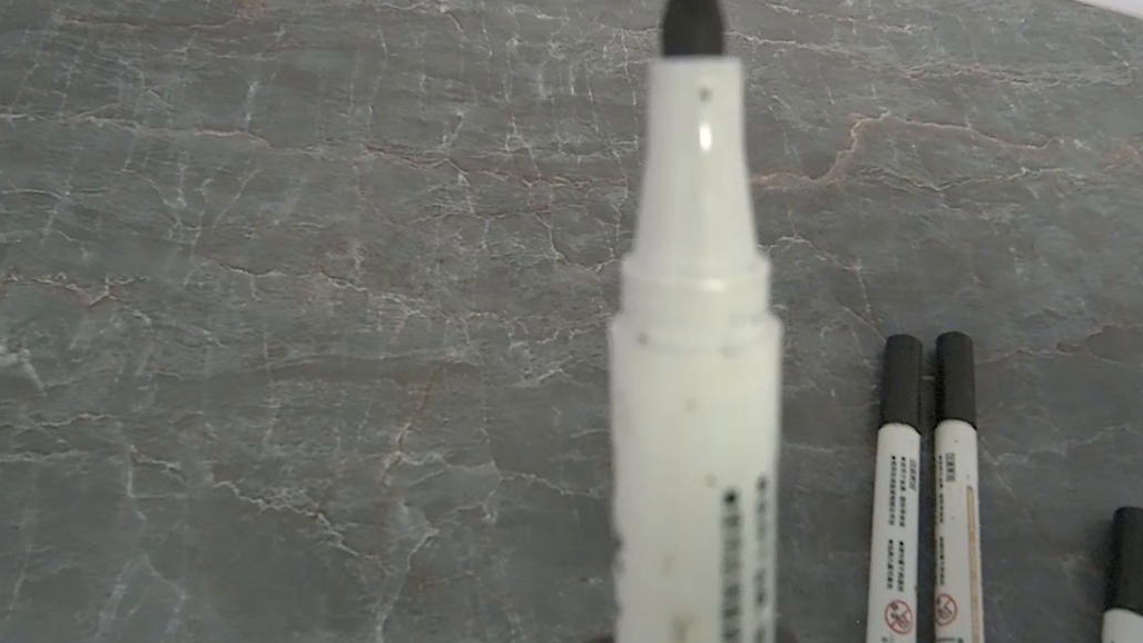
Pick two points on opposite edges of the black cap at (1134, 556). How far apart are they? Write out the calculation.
Actual size ≈ 3.2 cm
Edges: (1129, 611), (1139, 509)
Size in pixels = √((1139 - 1129)² + (611 - 509)²) = 102 px
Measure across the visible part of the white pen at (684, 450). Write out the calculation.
Actual size ≈ 1.3 cm
Edges: (613, 452), (777, 449)
Size in pixels = √((777 - 613)² + (452 - 449)²) = 164 px
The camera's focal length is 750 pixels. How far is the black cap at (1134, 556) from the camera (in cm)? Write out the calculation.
Distance = focal length · actual size / size in pixels = 750 · 3.2 / 102 = 23.5 cm
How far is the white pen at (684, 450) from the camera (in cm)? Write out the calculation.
Distance = focal length · actual size / size in pixels = 750 · 1.3 / 164 = 5.9 cm
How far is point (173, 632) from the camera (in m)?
0.20
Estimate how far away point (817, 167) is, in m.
0.33
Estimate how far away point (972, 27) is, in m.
0.40
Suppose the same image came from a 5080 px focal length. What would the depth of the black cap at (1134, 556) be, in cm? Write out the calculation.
Distance = focal length · actual size / size in pixels = 5080 · 3.2 / 102 = 159.4 cm
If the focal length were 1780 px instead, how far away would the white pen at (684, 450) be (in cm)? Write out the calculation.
Distance = focal length · actual size / size in pixels = 1780 · 1.3 / 164 = 14.1 cm
